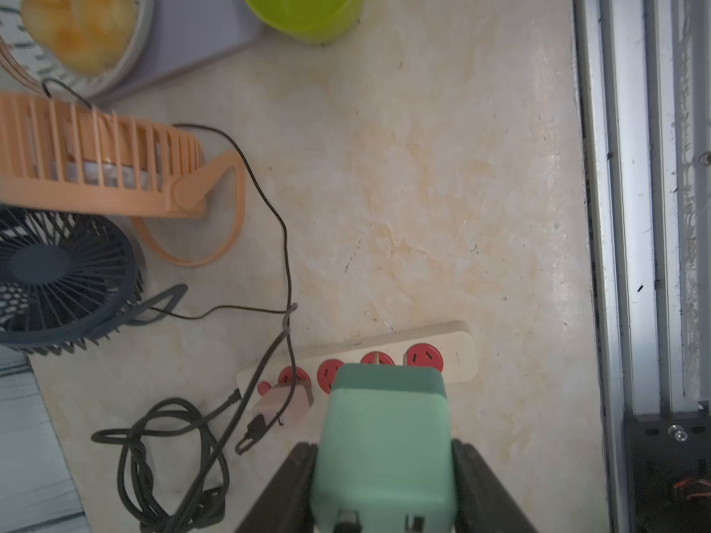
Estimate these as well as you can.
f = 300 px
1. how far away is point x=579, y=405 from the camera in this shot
26.9 centimeters
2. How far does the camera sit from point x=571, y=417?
27.2 centimeters
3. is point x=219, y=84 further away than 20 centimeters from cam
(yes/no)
yes
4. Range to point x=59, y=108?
20.8 centimeters
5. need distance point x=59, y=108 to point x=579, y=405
46.5 centimeters
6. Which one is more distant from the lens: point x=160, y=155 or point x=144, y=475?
point x=144, y=475
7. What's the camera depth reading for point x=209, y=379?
36.2 centimeters
